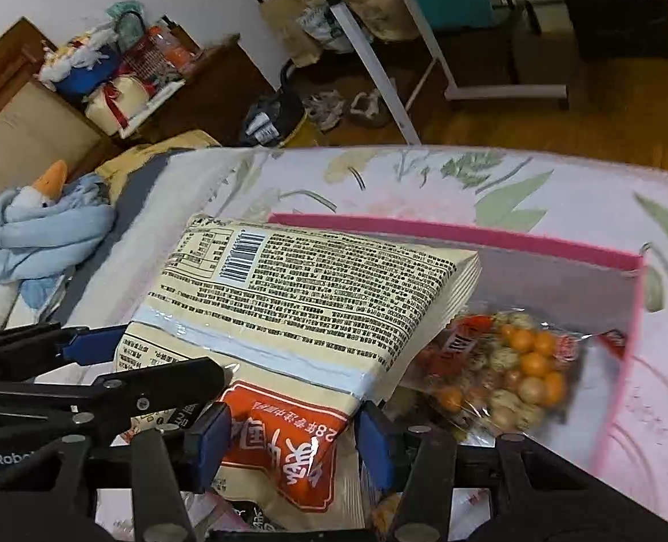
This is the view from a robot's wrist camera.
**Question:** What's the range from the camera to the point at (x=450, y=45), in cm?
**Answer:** Approx. 122.8 cm.

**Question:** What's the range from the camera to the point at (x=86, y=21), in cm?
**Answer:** Approx. 110.5 cm.

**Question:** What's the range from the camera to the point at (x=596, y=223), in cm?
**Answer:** Approx. 30.5 cm.

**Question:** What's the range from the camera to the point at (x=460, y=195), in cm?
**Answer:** Approx. 40.4 cm.

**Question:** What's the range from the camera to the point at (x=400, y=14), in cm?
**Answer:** Approx. 122.9 cm.

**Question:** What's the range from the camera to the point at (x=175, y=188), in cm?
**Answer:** Approx. 80.8 cm.

